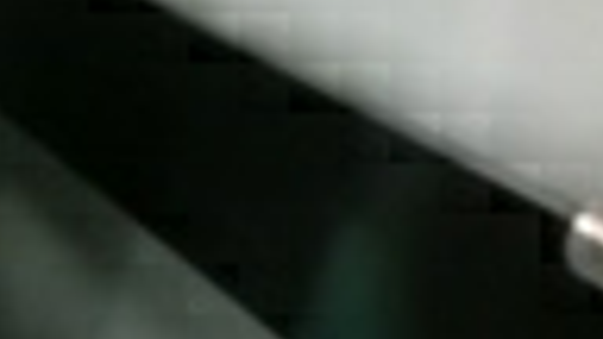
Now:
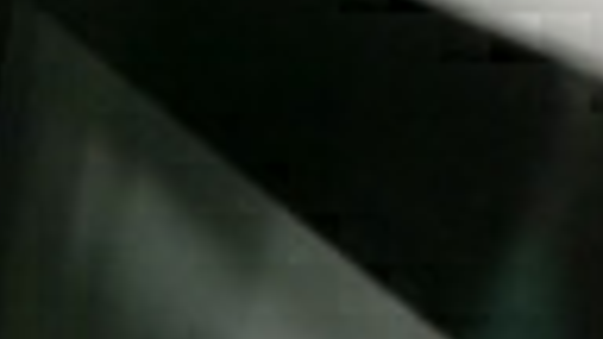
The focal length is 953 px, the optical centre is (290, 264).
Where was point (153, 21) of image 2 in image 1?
[17, 55]
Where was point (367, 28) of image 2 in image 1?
[198, 72]
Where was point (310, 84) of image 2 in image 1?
[153, 115]
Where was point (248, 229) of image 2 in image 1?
[104, 239]
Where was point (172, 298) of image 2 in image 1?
[33, 303]
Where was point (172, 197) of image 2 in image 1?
[33, 210]
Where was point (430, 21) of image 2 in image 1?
[246, 70]
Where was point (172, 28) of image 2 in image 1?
[34, 61]
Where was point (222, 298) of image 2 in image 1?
[81, 302]
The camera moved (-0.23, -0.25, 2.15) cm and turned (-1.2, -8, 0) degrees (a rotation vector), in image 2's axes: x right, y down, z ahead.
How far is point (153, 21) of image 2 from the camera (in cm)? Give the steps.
Match in image 1: (17, 55)
Lens distortion: small
With the camera's turn undone = (17, 55) rotated by (1.2, 8, 0) degrees = (155, 40)
Parallax in y = 40 - 21 = 19 px
Pixels from centre = 40 - 264 = -224 px
Depth = (focal length × move down - pixels from centre × move ahead) / parallax = (953 × (-0.25) - (-224) × 2.15) / 19 = (-238.25 - (-481.6)) / 19 = 243.35 / 19 = 12.8 cm
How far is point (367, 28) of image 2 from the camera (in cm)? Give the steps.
Match in image 1: (198, 72)
Lens distortion: small
With the camera's turn undone = (198, 72) rotated by (1.2, 8, 0) degrees = (331, 52)
Parallax in x = 331 - 367 = -36 px
Pixels from centre = 331 - 290 = 41 px
Depth = (focal length × move right - pixels from centre × move ahead) / parallax = (953 × (-0.23) - 41 × 2.15) / (-36) = (-219.19 - 88.15) / (-36) = -307.34 / (-36) = 8.5 cm
